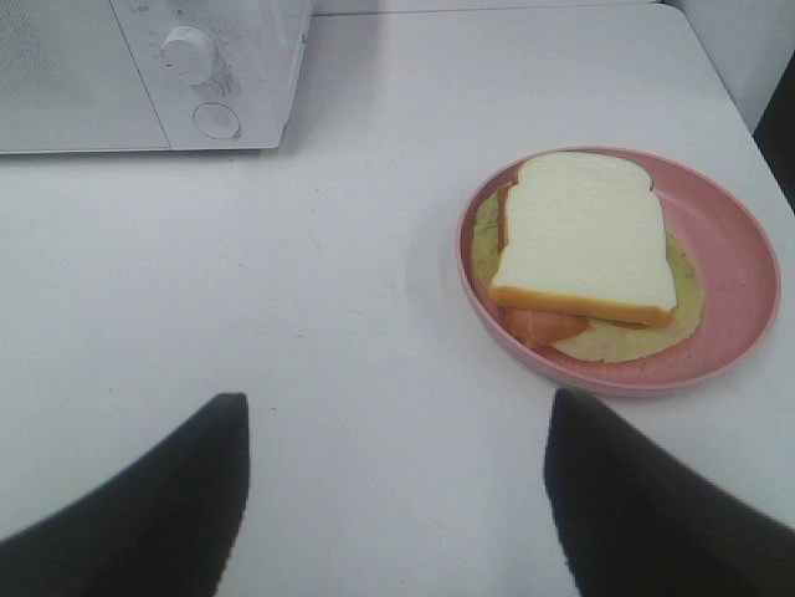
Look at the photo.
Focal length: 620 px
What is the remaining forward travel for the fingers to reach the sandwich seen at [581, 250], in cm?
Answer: 26.6 cm forward.
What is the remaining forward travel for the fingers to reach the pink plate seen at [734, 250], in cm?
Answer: 30.7 cm forward.
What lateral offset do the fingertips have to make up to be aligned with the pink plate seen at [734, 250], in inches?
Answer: It comes to 9.5 in to the right.
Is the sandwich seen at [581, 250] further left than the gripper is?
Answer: No
